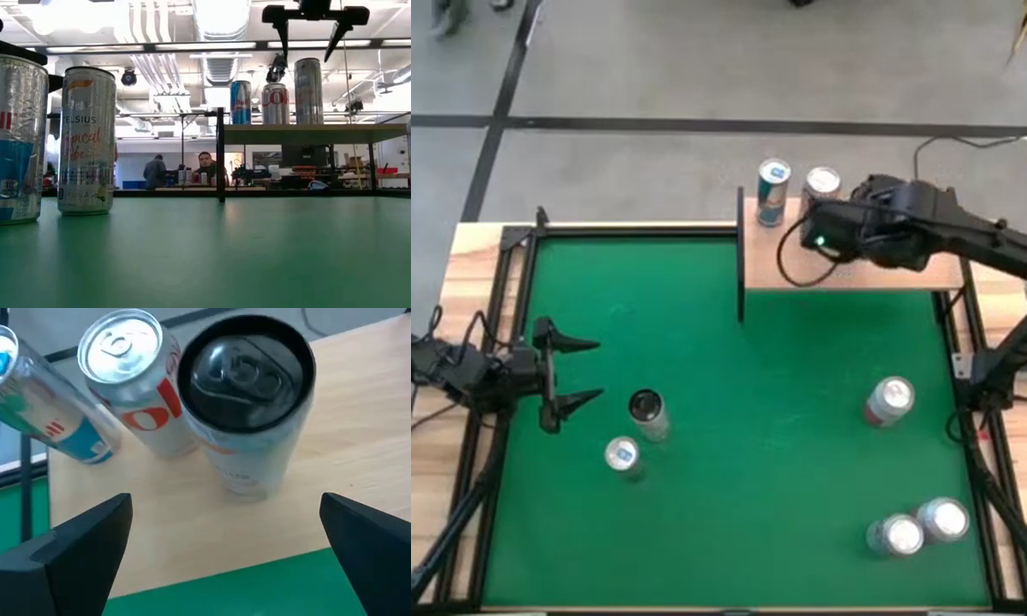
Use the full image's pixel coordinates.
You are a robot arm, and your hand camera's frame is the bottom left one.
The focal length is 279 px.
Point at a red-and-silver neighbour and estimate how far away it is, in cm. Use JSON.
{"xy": [135, 380], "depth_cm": 15.8}
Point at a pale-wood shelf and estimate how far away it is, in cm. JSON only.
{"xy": [362, 429], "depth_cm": 24.9}
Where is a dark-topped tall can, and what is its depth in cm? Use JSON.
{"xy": [247, 403], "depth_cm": 11.2}
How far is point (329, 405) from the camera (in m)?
0.261
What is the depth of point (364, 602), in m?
0.084
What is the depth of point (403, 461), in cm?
23.5
